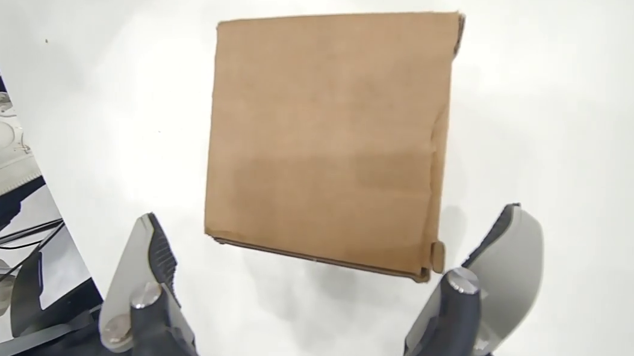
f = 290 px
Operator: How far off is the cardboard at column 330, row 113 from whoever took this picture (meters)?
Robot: Around 0.091 meters.
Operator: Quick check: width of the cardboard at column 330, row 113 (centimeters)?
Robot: It measures about 8.1 centimeters.
